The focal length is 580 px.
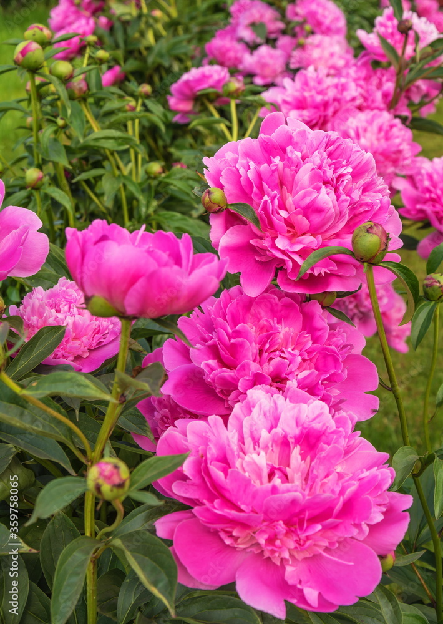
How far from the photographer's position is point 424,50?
4.93ft

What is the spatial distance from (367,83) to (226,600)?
1.33m

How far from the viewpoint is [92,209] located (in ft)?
4.75

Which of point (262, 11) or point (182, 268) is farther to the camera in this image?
point (262, 11)

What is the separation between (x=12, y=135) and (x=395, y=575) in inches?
129

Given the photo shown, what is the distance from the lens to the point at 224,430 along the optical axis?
0.49 meters

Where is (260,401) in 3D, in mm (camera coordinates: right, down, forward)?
(34, 77, 498)

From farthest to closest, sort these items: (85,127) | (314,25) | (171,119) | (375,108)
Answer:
(314,25)
(171,119)
(375,108)
(85,127)

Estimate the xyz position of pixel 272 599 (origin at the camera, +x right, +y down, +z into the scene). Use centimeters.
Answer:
(4, 21, 43)

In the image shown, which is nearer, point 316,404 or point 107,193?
point 316,404

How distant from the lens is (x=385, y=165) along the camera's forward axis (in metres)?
1.31

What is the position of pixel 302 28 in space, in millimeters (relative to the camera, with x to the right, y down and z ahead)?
(310, -1081, 2205)

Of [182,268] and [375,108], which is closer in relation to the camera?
[182,268]

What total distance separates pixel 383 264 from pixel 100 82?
1.03 m

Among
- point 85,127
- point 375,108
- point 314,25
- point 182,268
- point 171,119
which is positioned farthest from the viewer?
point 314,25

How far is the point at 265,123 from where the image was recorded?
2.15ft

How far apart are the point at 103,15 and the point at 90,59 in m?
0.63

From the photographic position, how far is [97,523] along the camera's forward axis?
61cm

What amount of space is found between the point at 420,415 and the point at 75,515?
155 centimetres

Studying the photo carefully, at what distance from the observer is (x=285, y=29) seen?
2.33 metres

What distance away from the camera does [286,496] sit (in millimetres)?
437

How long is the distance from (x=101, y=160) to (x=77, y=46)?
544mm

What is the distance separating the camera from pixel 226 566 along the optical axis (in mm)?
455
